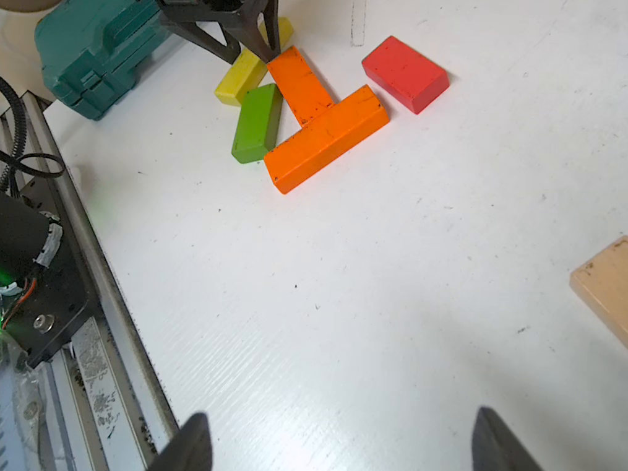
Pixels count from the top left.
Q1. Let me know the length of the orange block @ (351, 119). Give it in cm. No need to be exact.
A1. Estimated 9 cm.

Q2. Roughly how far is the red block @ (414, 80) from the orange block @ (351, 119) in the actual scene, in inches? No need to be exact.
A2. It comes to 2 in.

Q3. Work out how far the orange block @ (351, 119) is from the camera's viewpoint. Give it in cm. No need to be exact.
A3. 28 cm or so.

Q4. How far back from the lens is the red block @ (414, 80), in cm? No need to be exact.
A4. Estimated at 27 cm.

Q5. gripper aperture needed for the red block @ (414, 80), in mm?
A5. Approximately 34 mm.

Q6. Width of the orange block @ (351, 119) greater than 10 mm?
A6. Yes

